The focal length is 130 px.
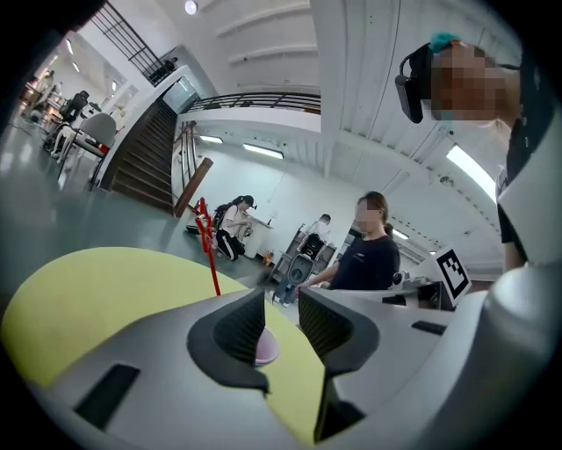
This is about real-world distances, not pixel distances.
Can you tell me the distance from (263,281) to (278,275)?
1.107 ft

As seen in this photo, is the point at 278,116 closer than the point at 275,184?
Yes

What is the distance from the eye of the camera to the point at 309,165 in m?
3.030

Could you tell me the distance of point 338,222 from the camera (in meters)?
2.603

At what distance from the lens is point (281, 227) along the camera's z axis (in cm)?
283.8

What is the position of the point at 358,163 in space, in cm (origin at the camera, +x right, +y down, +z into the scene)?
(143.5, -111.2, 208.4)

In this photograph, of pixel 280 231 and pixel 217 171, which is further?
pixel 217 171

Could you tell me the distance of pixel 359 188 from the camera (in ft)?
8.699

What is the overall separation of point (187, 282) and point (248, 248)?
215.7 centimetres

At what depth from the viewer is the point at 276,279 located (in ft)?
8.083

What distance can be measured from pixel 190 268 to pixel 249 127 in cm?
291.6

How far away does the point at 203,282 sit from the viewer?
1.128 feet

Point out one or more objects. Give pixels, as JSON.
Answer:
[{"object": "cup", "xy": [265, 350]}, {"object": "stick", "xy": [212, 259]}]

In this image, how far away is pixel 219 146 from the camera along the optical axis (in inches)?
156.08

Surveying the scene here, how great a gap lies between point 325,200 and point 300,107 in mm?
2001

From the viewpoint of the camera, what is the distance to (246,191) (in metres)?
3.274

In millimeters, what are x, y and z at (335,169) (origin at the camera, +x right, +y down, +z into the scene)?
(1203, -1182, 2613)

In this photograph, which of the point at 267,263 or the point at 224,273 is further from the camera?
the point at 267,263
